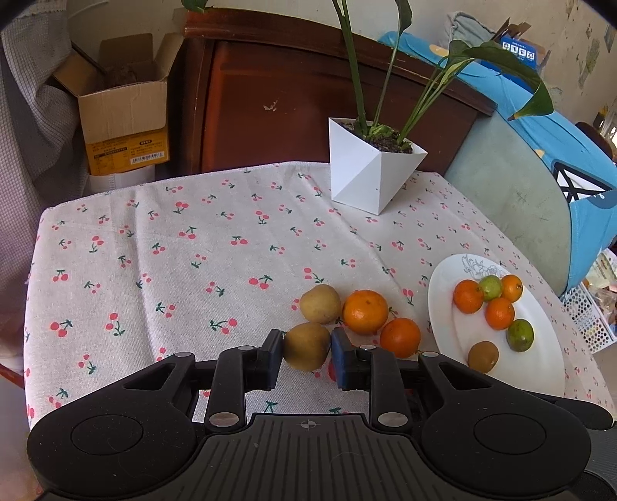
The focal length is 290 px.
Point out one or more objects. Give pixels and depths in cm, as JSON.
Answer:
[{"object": "table", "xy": [154, 278], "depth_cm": 18.7}, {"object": "brown kiwi", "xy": [307, 345], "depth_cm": 14.2}]

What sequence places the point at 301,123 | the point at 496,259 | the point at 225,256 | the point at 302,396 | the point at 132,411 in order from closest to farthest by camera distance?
the point at 132,411, the point at 302,396, the point at 225,256, the point at 301,123, the point at 496,259

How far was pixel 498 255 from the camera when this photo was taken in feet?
1.122

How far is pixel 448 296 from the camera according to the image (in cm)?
24.6

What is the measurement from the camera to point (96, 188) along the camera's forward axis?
334mm

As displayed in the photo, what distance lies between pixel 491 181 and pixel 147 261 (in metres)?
0.534

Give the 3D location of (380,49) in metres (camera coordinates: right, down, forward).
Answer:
(0.073, -0.226, 0.230)

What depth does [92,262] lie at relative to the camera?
0.175 meters

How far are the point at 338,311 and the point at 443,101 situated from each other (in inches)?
14.06

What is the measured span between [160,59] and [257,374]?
0.547m

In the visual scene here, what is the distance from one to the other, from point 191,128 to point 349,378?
0.276 m

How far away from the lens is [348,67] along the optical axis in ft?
0.824

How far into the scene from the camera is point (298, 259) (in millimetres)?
243

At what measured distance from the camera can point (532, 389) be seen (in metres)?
0.201

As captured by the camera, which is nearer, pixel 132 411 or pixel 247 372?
pixel 132 411

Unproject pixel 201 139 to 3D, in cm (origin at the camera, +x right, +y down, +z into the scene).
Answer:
(-11.3, -13.3, 26.6)

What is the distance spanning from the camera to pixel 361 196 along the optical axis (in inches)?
12.05

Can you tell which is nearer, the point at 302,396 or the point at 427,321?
the point at 302,396
